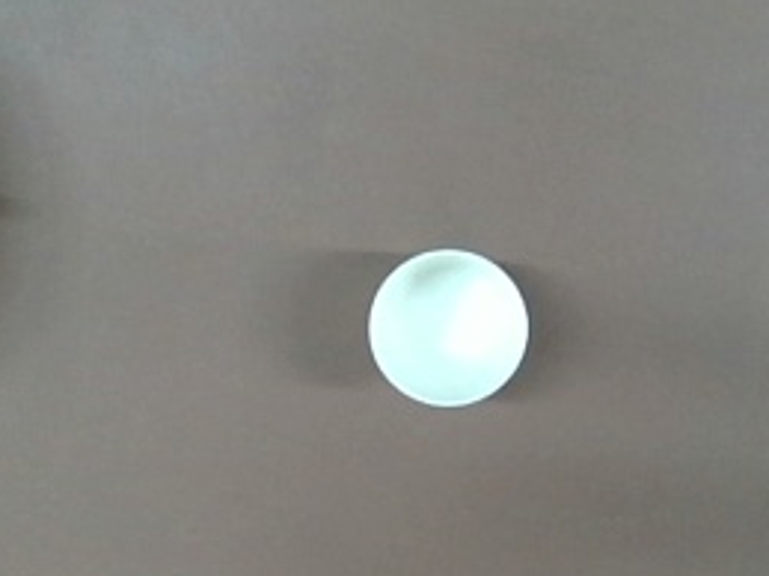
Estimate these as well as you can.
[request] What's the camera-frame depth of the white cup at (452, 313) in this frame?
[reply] The depth is 60.7 cm.
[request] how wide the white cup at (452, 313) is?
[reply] Best guess: 8.0 cm.
